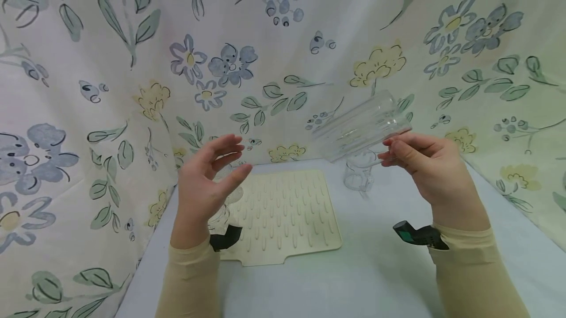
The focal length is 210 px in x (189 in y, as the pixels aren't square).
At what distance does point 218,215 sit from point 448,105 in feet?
2.460

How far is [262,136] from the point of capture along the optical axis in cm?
66.9

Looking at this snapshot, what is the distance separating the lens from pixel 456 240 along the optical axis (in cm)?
30.6

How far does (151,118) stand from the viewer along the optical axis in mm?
551

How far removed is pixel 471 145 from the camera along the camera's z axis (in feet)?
2.190

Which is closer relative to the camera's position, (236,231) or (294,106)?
(236,231)

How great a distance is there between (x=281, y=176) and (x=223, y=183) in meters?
0.441

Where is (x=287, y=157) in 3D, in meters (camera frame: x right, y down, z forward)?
(0.013, -0.009, 0.758)

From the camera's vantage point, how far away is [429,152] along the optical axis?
32.3cm

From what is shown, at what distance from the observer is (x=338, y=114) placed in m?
0.597

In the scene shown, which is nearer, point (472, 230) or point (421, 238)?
point (472, 230)

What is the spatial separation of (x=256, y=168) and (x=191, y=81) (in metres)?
0.380

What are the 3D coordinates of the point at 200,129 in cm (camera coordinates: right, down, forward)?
(-25.3, -10.1, 62.6)

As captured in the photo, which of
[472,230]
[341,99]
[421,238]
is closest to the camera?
[472,230]

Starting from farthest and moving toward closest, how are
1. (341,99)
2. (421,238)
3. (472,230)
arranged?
(341,99) → (421,238) → (472,230)

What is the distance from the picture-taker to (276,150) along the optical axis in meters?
0.730

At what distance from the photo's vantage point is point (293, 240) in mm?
539

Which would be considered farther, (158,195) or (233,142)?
(158,195)

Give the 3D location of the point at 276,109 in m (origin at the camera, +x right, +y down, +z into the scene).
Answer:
(-0.021, -0.157, 0.592)

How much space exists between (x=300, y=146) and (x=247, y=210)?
289 millimetres

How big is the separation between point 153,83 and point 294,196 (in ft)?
1.645

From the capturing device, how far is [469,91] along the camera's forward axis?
0.596 metres

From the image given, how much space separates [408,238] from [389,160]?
5.67 inches
